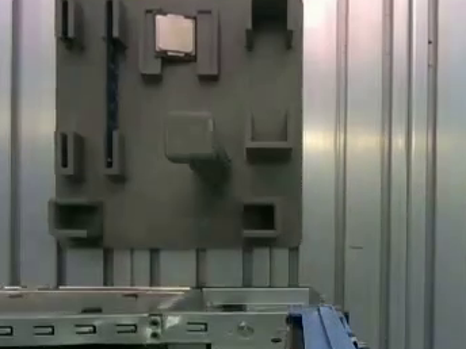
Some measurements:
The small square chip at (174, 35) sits 44.5 centimetres from the camera.
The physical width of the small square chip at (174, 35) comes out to 3.2 centimetres.
